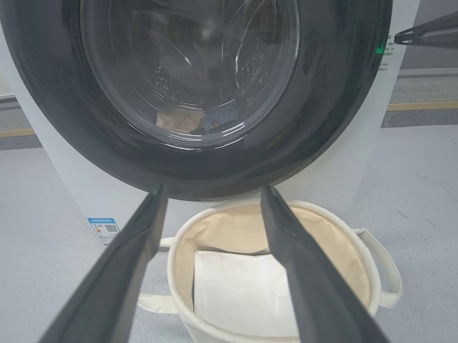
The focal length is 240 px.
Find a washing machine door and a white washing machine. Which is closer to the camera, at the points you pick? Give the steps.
Washing machine door: pixel (338, 95), depth ≈ 31.0 cm
White washing machine: pixel (76, 191), depth ≈ 50.5 cm
Compare the depths: 31.0 < 50.5
Closer: washing machine door
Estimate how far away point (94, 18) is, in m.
0.327
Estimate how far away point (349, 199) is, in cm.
47.8
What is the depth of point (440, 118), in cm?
102.8
